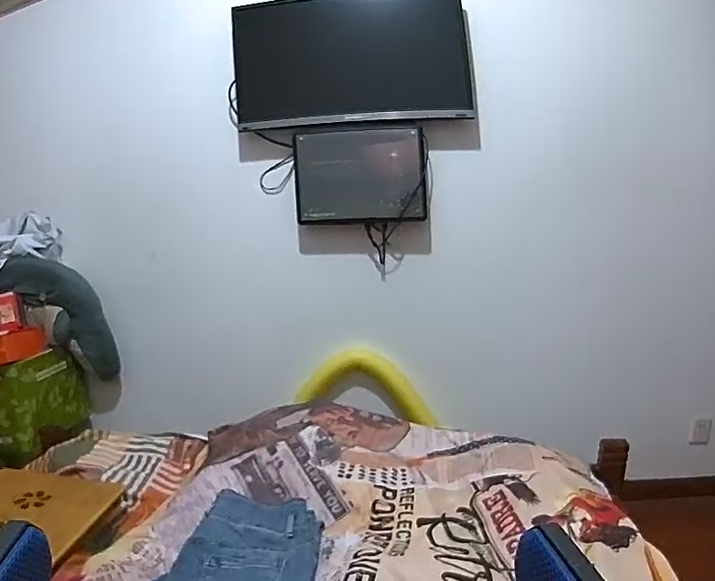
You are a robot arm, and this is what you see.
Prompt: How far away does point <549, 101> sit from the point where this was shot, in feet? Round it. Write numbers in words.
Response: five feet

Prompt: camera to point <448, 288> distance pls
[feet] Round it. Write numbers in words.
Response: six feet

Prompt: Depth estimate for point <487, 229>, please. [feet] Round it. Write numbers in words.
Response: six feet

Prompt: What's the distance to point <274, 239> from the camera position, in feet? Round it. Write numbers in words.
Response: six feet

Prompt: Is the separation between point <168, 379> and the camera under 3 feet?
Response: no

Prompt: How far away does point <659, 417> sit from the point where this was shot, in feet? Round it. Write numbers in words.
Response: six feet

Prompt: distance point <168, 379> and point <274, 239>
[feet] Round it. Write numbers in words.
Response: two feet

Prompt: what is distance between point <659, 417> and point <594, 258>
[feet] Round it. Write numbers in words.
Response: two feet

